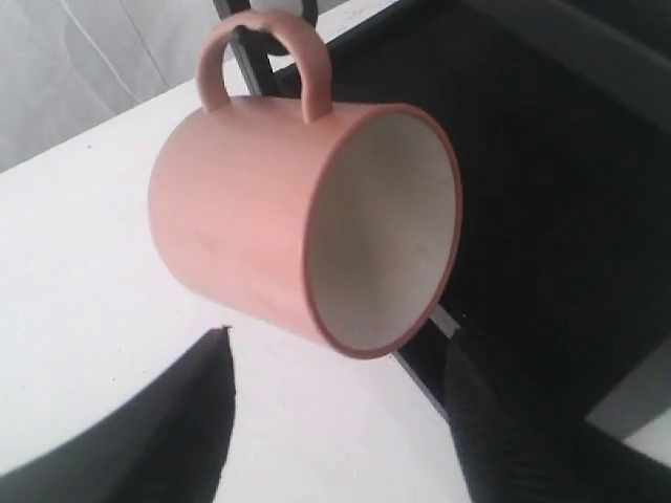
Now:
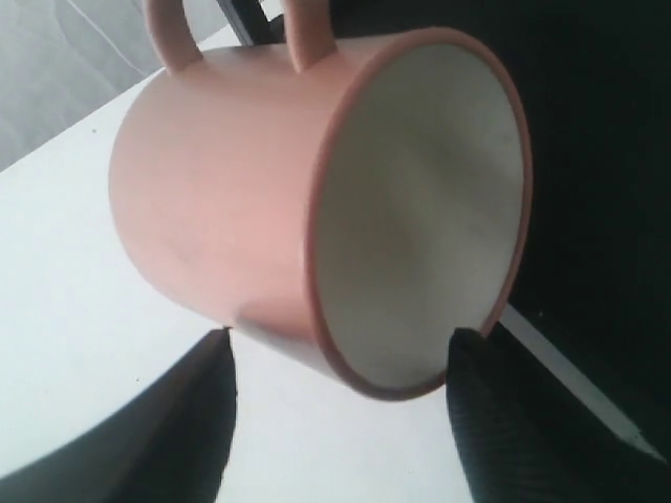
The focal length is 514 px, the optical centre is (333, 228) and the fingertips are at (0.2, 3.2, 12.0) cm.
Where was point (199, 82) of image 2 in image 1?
[229, 121]
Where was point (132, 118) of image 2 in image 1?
[174, 142]
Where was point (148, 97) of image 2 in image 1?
[188, 128]
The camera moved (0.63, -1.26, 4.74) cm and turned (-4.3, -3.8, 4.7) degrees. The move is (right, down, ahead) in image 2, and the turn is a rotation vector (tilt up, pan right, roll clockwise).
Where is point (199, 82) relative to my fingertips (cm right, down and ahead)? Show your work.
In image 1: (229, 121)
Lens distortion: small
Corrected for the turn = (229, 121) rotated by (4.3, 3.8, -4.7) degrees = (252, 89)
Shift in x = 252 - 199 = 53 px
Pixels from centre = 252 - 333 = -81 px
Depth = (focal length · move right - pixels from centre · move ahead) / shift = (514 · 0.63 - (-81) · 4.74) / 53 = (323.82 - (-383.94)) / 53 = 707.76 / 53 = 13.4 cm
Right of the camera = (x - centre x) · depth / focal length = (199 - 333) · 13.4 / 514 = -3.5 cm
Down from the camera = (y - centre y) · depth / focal length = (82 - 228) · 13.4 / 514 = -3.8 cm
From the fingertips = (right, down, depth) - fingertips = (-3.5, -3.8, 13.4) - (0.2, 3.2, 12.0) = (-3.7, -7.0, 1.4) cm
Between the fingers? no
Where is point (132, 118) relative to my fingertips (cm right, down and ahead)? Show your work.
In image 1: (174, 142)
Lens distortion: small
Corrected for the turn = (174, 142) rotated by (4.3, 3.8, -4.7) degrees = (201, 116)
Shift in x = 201 - 132 = 69 px
Pixels from centre = 201 - 333 = -132 px
Depth = (focal length · move right - pixels from centre · move ahead) / shift = (514 · 0.63 - (-132) · 4.74) / 69 = (323.82 - (-625.68)) / 69 = 949.5 / 69 = 13.8 cm
Right of the camera = (x - centre x) · depth / focal length = (132 - 333) · 13.8 / 514 = -5.4 cm
Down from the camera = (y - centre y) · depth / focal length = (118 - 228) · 13.8 / 514 = -3.0 cm
From the fingertips = (right, down, depth) - fingertips = (-5.4, -3.0, 13.8) - (0.2, 3.2, 12.0) = (-5.6, -6.2, 1.8) cm
Between the fingers? no
